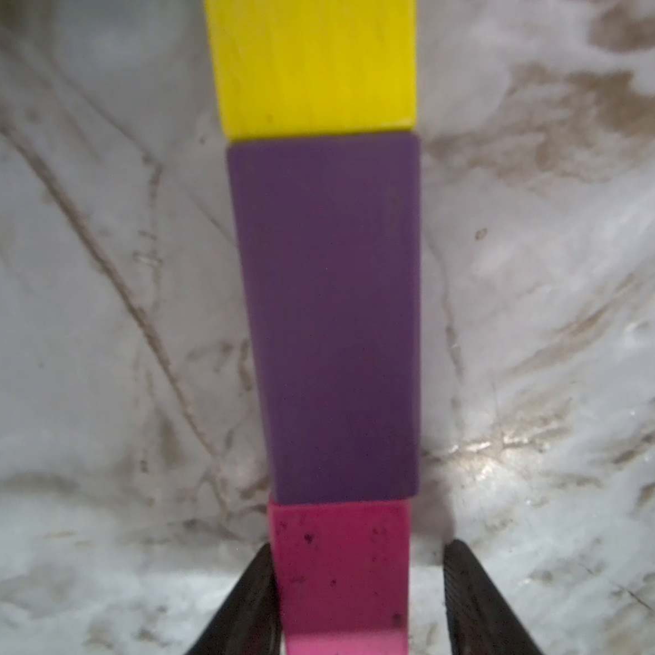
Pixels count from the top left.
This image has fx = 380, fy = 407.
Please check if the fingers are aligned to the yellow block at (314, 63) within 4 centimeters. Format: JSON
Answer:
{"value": false}
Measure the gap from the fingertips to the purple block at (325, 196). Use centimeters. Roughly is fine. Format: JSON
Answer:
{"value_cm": 8}
